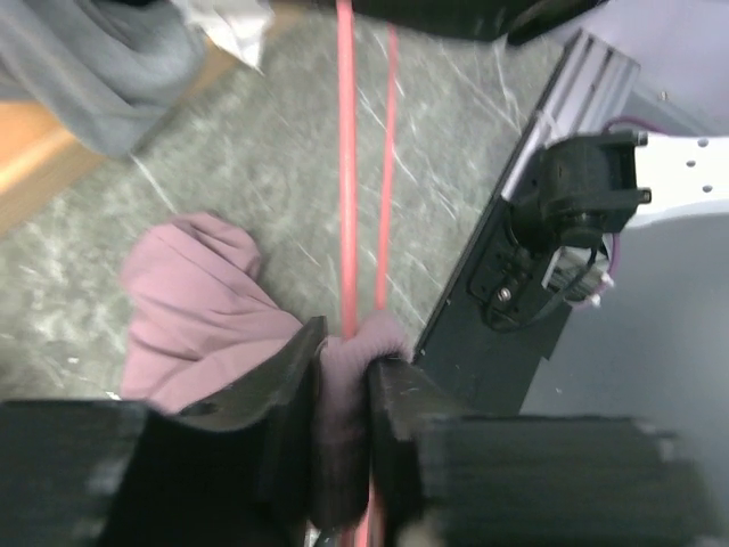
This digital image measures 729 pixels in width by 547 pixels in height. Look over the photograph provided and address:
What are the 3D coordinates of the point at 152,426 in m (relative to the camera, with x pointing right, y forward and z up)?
(-0.017, 0.035, -0.012)

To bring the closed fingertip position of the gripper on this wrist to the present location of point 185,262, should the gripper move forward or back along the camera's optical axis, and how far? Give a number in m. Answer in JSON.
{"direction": "forward", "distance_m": 0.211}

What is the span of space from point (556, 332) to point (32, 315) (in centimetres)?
49.2

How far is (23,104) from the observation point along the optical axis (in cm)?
40.3

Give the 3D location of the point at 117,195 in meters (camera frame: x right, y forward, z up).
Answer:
(-0.227, 0.410, 0.075)

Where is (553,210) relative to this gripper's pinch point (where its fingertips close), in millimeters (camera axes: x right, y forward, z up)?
(162, 215, 72)

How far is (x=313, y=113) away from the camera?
0.468 meters

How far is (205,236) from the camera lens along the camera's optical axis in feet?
1.262

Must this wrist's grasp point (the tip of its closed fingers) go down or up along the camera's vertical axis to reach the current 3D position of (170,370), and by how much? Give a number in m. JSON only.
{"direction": "down", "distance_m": 0.061}

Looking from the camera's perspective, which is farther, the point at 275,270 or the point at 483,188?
the point at 483,188

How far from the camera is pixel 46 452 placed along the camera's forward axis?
0.104 feet

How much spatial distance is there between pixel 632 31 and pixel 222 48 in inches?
19.19

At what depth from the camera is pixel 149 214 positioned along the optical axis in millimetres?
411

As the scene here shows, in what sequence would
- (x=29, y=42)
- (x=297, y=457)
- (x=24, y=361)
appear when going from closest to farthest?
(x=297, y=457) → (x=29, y=42) → (x=24, y=361)

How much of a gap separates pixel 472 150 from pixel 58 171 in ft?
1.325

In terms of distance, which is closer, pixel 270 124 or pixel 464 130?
pixel 270 124

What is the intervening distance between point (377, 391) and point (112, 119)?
37.1cm

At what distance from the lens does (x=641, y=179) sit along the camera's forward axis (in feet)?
1.090

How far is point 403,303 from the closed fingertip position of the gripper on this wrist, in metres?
0.297

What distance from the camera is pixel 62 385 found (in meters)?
0.367

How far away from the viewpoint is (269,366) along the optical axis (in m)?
0.100

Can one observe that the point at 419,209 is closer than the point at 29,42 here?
No

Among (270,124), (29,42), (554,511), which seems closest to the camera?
(554,511)

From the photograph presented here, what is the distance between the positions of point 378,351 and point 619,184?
0.316 m

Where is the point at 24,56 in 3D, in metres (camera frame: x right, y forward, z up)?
(-0.212, 0.276, 0.137)

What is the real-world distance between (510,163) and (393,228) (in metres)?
0.164

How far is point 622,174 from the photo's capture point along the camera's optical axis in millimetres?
345
